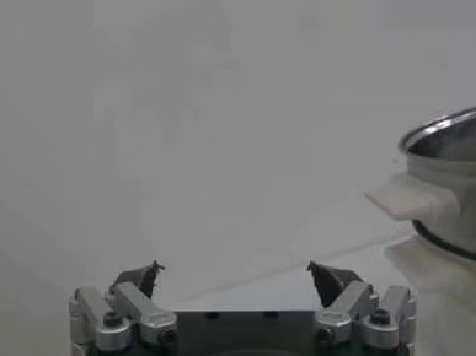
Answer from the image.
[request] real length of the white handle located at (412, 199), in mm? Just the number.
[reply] 69
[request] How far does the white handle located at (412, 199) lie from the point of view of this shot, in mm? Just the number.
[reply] 308
